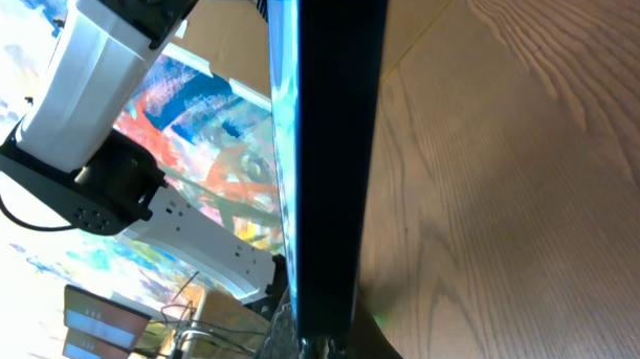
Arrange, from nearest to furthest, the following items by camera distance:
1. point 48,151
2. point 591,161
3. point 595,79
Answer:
point 48,151 → point 591,161 → point 595,79

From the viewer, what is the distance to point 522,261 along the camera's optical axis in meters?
0.337

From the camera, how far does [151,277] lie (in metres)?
1.549

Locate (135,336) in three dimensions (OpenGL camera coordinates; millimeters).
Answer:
(-837, -714, -1506)

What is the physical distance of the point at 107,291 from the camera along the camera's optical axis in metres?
1.643

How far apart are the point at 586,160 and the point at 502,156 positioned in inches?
3.79

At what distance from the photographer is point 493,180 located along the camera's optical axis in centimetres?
41.1

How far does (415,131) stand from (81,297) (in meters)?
1.443

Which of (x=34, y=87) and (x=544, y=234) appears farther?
(x=34, y=87)

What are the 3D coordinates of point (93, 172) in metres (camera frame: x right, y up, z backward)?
(-0.229, 0.007, -0.335)

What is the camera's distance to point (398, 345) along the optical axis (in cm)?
42.9

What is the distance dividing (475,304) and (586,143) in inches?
7.60

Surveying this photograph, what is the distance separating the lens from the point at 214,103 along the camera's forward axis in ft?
3.101

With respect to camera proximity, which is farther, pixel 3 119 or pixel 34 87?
pixel 3 119

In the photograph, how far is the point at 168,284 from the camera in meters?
1.576

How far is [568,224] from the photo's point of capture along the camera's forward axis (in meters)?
0.314

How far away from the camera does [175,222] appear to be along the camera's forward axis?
1.269 ft

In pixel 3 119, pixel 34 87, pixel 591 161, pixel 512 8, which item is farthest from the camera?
pixel 3 119

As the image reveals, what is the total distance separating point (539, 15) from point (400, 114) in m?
0.283

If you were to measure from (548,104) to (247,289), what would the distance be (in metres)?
0.428

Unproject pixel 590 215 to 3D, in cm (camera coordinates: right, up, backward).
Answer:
(23.7, -3.1, -30.1)

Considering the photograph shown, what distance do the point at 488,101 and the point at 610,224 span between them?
0.247 metres
